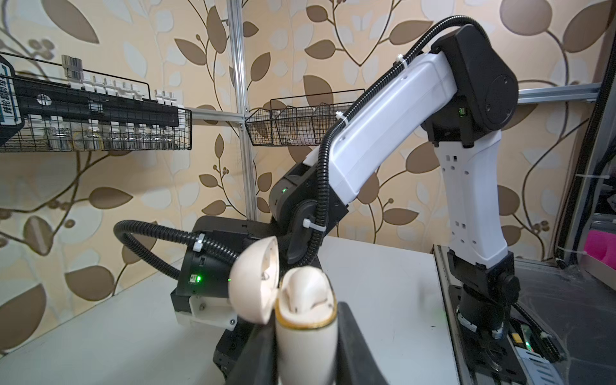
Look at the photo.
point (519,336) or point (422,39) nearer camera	point (422,39)
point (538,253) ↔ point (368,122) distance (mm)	704
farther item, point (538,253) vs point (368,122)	point (538,253)
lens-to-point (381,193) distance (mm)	720
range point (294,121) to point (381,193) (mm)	371
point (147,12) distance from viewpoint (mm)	560
